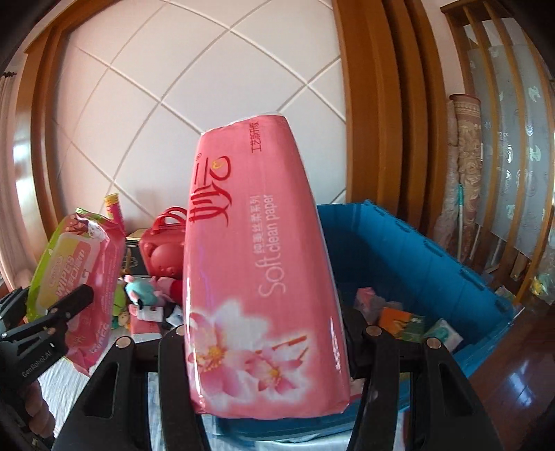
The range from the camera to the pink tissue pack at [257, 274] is 7 cm.
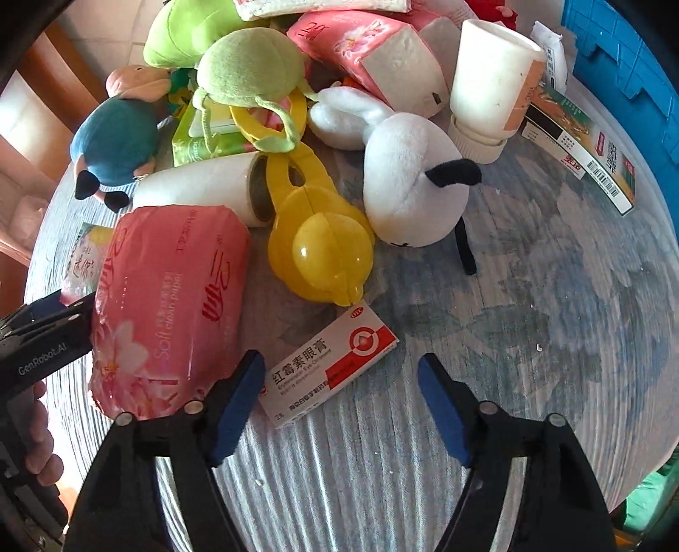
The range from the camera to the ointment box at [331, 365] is 11 cm.
